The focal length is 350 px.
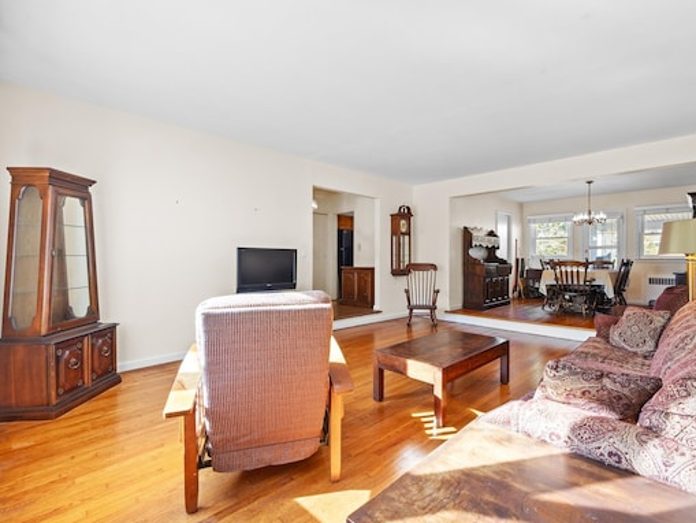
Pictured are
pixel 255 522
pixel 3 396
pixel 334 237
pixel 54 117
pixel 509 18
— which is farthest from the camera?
pixel 334 237

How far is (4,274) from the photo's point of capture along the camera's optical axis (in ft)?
9.62

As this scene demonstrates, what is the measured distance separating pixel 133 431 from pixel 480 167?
5124mm

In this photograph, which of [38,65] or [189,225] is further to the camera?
[189,225]

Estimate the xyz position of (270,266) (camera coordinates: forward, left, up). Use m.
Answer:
(4.45, 0.93, -0.06)

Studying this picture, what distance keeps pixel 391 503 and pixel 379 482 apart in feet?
3.47

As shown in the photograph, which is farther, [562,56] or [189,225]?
[189,225]

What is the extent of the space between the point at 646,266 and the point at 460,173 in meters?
4.93

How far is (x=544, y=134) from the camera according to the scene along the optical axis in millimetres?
3713

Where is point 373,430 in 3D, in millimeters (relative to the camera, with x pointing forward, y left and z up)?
(2296, -185, -1106)

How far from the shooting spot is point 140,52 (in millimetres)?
2548

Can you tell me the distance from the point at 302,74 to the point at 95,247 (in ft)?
7.94

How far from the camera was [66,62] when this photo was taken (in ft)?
9.01

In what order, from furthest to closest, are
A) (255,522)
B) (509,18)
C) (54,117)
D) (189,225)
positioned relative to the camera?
1. (189,225)
2. (54,117)
3. (509,18)
4. (255,522)

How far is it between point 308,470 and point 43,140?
3.48 metres

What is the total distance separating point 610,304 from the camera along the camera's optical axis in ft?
20.5

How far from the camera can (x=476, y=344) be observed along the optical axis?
282 centimetres

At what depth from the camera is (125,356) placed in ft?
11.9

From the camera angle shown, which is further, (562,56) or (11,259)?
(11,259)

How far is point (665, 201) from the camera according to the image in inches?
257

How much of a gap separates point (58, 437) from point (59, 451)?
8.1 inches

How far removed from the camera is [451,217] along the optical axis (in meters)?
6.46

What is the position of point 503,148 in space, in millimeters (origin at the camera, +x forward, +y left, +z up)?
(4278, -2022, 1452)
